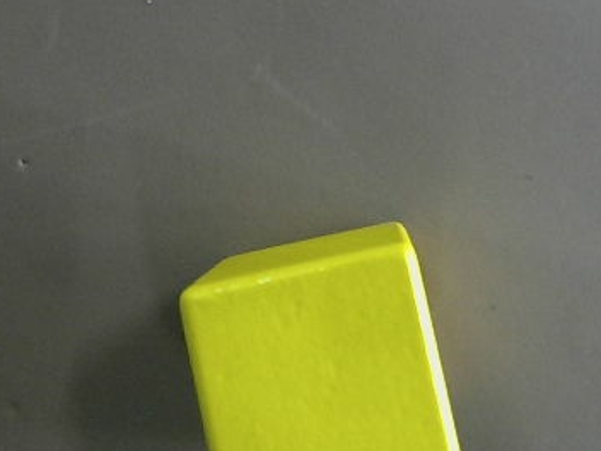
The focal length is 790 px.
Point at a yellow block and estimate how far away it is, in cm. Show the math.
Pixel: (309, 333)
Edges: (201, 402), (436, 353)
Span in the image = √((436 − 201)² + (402 − 353)²) = 240 px
Real span ≈ 4.9 cm
Depth = focal length × real span ÷ span in the image = 790 × 4.9 ÷ 240 = 16.1 cm
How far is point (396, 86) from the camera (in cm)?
21.3
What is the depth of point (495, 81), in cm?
21.3
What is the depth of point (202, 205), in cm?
21.3
